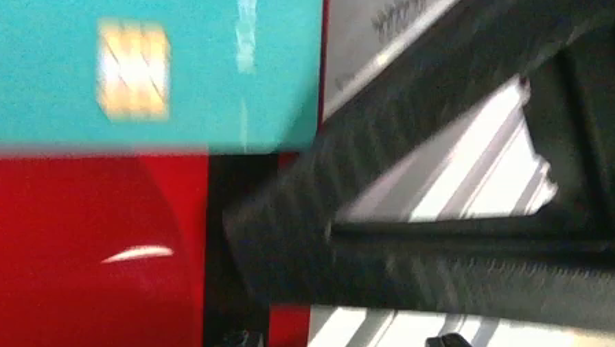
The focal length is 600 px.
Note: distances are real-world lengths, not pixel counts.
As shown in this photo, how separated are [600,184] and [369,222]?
0.125ft

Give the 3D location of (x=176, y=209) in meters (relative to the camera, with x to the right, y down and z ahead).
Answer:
(-0.020, 0.006, 0.095)

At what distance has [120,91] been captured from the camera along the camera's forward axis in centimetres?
8.0

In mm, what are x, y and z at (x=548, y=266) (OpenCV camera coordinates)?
(35, 13, 84)

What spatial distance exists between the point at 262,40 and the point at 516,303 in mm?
56

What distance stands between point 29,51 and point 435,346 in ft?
0.22

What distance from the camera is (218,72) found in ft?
0.30

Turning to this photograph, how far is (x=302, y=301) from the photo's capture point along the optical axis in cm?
9.4

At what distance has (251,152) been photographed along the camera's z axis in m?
0.10

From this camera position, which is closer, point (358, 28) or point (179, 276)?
point (179, 276)

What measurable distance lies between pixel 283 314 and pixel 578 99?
6.4cm

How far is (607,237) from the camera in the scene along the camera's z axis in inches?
3.72

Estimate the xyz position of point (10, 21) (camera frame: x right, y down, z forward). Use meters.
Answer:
(-0.035, -0.018, 0.071)

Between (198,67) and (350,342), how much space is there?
0.08m

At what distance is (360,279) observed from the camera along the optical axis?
3.56 inches

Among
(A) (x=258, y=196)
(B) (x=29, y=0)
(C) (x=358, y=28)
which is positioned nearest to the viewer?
(B) (x=29, y=0)

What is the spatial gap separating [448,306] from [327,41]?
0.06 metres

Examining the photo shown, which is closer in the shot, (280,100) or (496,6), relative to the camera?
(496,6)

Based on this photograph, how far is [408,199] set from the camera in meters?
0.15

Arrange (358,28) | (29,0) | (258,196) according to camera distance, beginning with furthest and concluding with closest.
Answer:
1. (358,28)
2. (258,196)
3. (29,0)

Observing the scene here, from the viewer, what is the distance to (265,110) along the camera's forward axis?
0.10 metres

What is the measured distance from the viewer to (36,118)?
7.4cm

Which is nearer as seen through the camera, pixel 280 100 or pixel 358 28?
pixel 280 100
